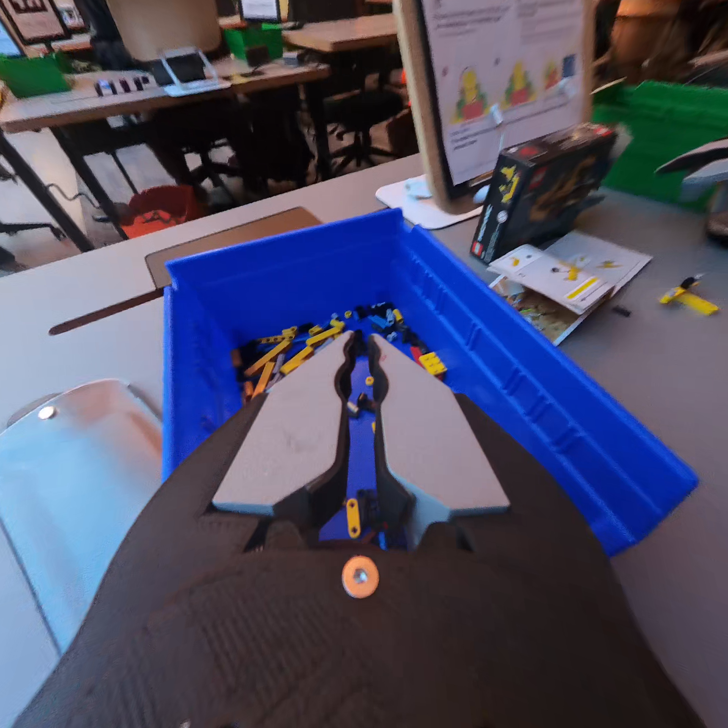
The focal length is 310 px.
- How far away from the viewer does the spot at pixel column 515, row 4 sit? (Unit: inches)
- about 13.3 in
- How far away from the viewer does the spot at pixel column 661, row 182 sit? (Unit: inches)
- about 18.6 in
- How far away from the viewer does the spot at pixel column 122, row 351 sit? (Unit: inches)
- about 12.9 in
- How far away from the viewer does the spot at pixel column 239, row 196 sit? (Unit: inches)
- about 83.6 in
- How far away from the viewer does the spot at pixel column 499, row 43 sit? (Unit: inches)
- about 13.4 in
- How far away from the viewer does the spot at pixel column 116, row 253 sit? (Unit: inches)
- about 17.6 in
